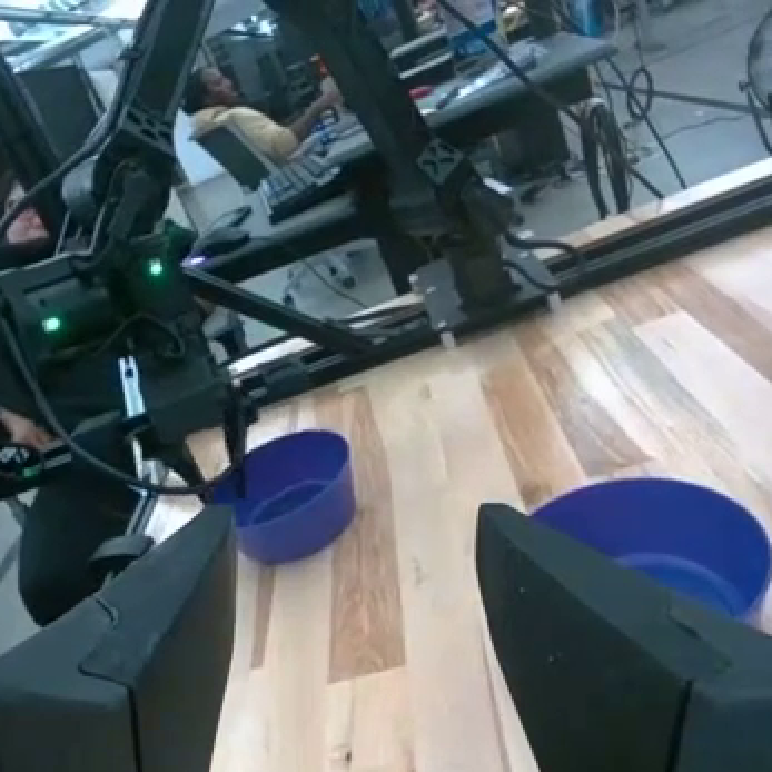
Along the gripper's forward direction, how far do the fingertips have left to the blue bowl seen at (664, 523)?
22.5 centimetres
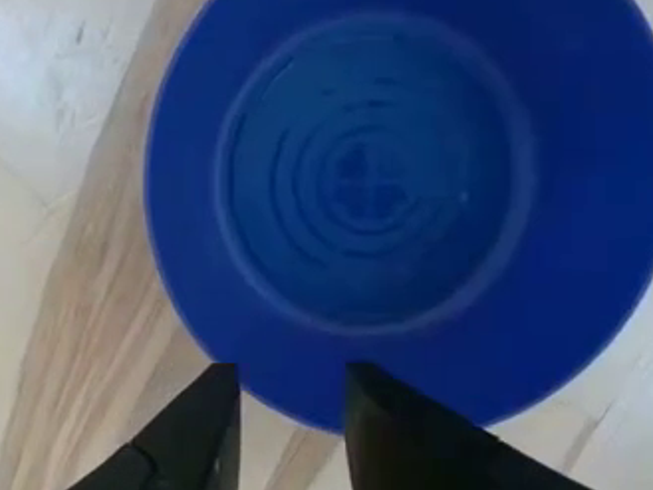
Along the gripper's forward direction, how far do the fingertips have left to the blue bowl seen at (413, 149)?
9.8 centimetres
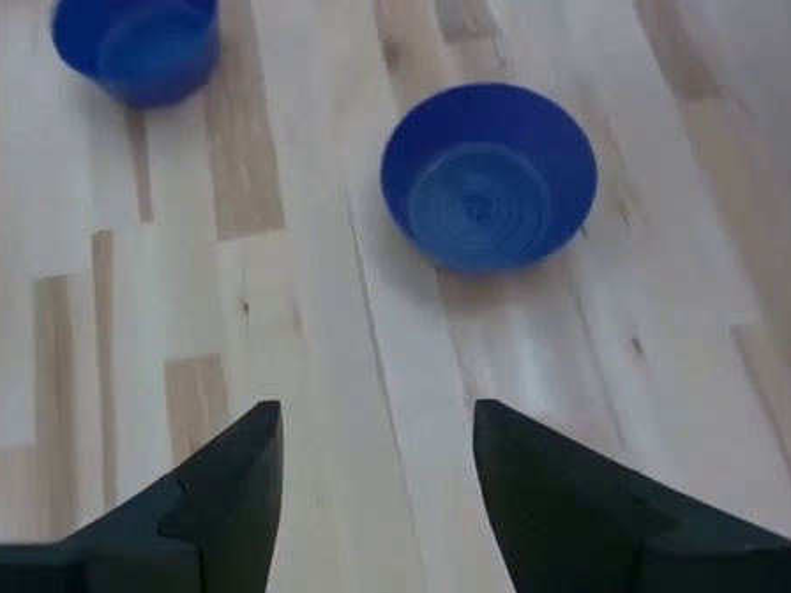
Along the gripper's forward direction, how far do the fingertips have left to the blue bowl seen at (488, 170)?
27.7 centimetres
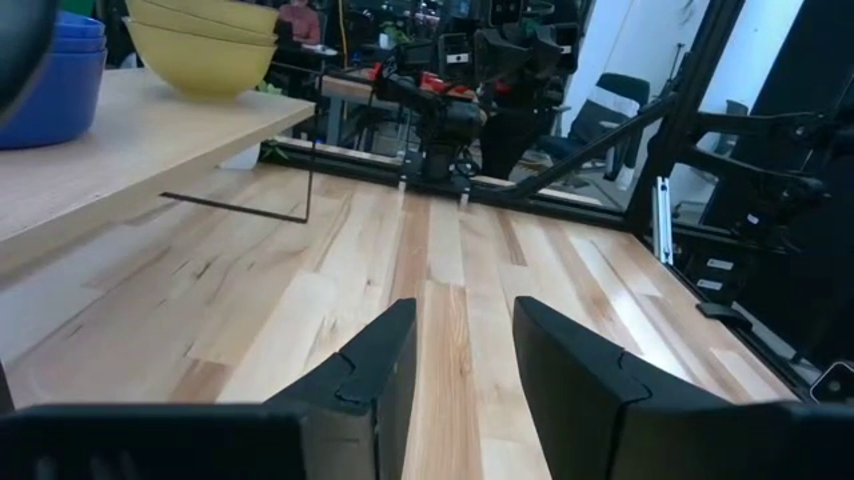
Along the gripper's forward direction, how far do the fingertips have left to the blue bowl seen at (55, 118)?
12.7 centimetres
